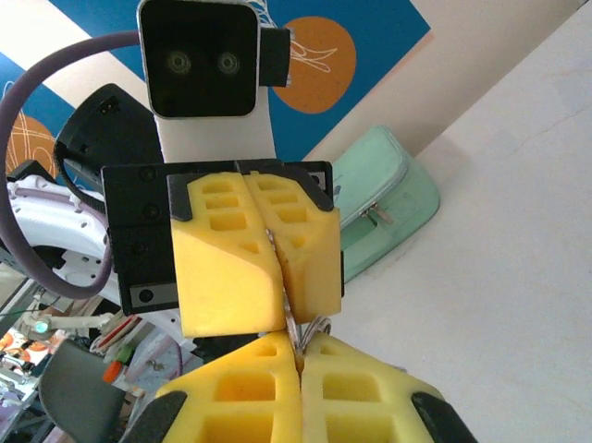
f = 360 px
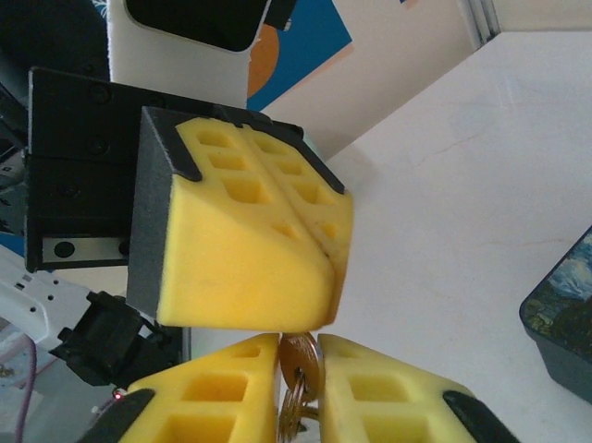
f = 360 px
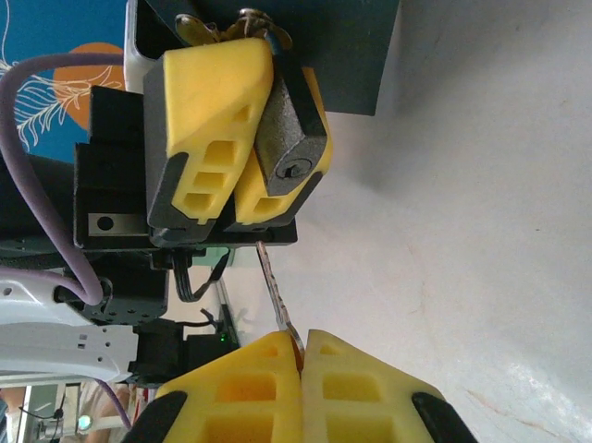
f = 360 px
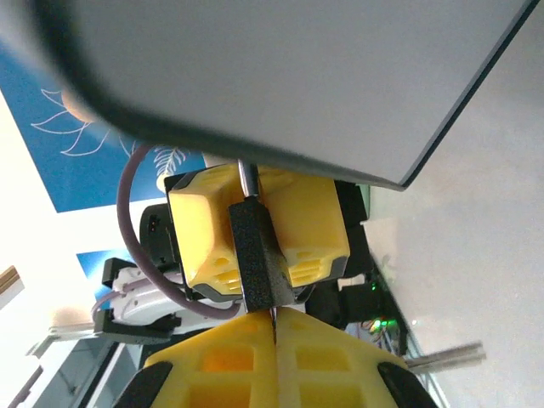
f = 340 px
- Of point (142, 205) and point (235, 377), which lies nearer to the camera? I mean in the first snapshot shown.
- Looking at point (142, 205) and point (235, 377), the camera sits closer to point (235, 377).
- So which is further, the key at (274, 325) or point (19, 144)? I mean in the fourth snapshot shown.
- Comparing how far the key at (274, 325) and point (19, 144) are from the camera, the farther is point (19, 144).
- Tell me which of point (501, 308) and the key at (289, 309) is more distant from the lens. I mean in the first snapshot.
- Between point (501, 308) and the key at (289, 309), the object deeper in the scene is point (501, 308).
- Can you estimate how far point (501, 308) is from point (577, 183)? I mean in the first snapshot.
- The segment joining point (577, 183) and point (501, 308) has a length of 0.156 meters.
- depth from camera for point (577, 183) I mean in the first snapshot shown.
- Measured from the camera, point (577, 183) is 0.372 meters away.
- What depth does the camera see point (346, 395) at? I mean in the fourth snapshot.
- Point (346, 395) has a depth from the camera of 0.060 meters.
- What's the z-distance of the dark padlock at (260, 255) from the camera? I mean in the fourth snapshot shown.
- In camera coordinates, the dark padlock at (260, 255) has a depth of 0.086 meters.
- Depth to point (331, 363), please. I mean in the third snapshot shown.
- Point (331, 363) lies at roughly 0.074 meters from the camera.
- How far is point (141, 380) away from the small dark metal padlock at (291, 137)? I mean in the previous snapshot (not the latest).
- Between point (141, 380) and the small dark metal padlock at (291, 137), the distance is 0.466 meters.
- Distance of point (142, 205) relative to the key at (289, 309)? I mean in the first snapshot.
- The straight-line distance between the key at (289, 309) and point (142, 205) is 0.088 meters.
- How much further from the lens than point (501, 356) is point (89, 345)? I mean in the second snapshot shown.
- How much farther point (89, 345) is than point (501, 356) from the camera: 0.115 meters.
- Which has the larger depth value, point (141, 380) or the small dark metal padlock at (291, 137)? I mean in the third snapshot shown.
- Between point (141, 380) and the small dark metal padlock at (291, 137), the object deeper in the scene is point (141, 380).
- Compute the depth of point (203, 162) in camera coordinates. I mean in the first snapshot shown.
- The estimated depth of point (203, 162) from the camera is 0.149 meters.
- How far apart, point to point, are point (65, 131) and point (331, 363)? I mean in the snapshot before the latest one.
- The distance separating point (65, 131) and point (331, 363) is roughly 0.757 meters.
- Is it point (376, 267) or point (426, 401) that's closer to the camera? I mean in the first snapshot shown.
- Comparing how far point (376, 267) and point (426, 401) are from the camera, the nearer is point (426, 401).
